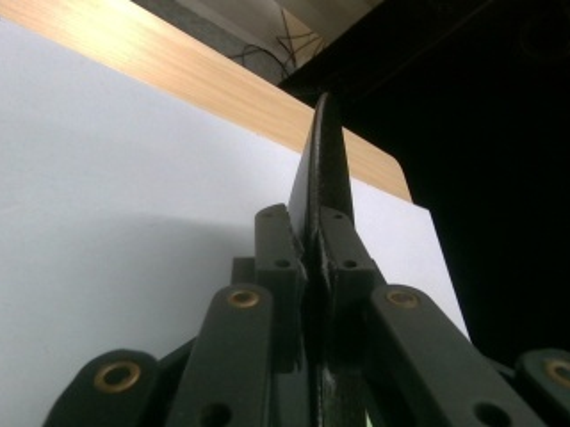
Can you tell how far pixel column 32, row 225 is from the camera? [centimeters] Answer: 17.7 cm
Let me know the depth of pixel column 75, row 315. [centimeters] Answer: 17.8 cm
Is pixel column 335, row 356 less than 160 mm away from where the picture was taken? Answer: yes
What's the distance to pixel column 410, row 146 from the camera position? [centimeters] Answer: 140.6 cm
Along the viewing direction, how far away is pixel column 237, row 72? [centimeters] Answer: 41.2 cm
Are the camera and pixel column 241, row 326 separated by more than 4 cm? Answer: yes
